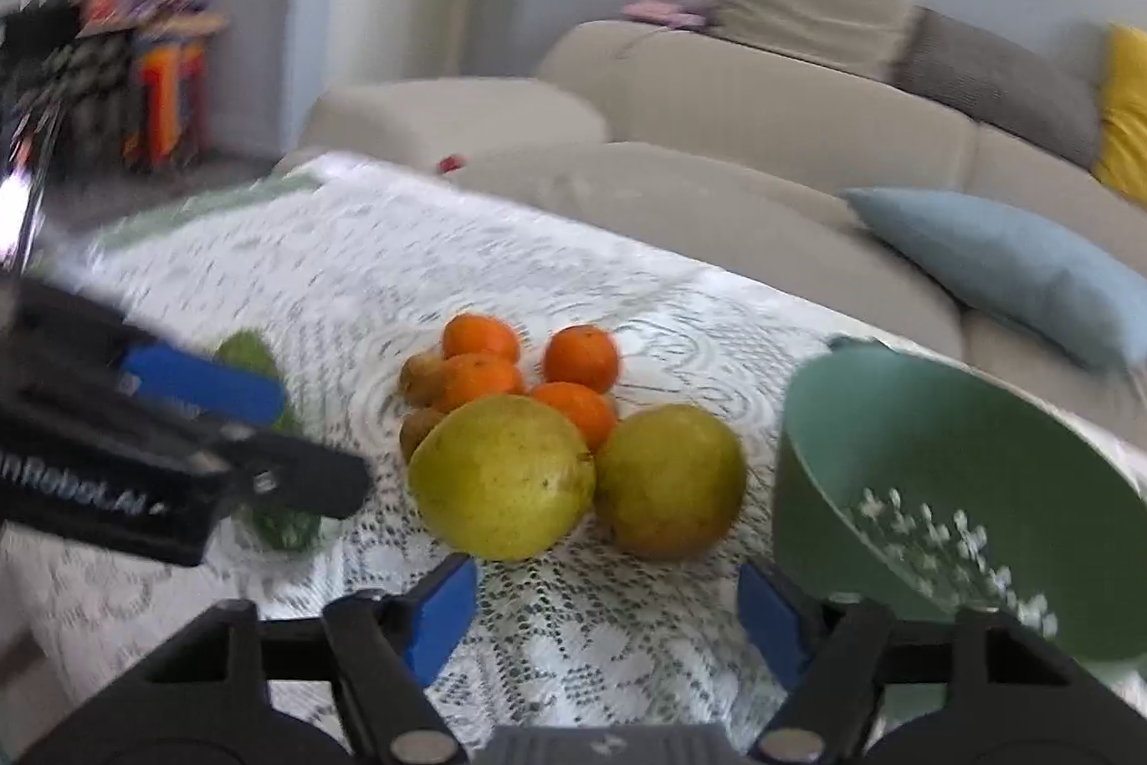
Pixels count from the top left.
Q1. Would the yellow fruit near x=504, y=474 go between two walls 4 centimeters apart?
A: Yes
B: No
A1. B

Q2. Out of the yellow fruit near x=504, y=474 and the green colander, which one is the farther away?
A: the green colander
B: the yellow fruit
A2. A

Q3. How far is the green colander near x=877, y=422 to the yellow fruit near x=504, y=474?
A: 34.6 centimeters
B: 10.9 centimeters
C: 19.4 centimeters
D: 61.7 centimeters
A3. C

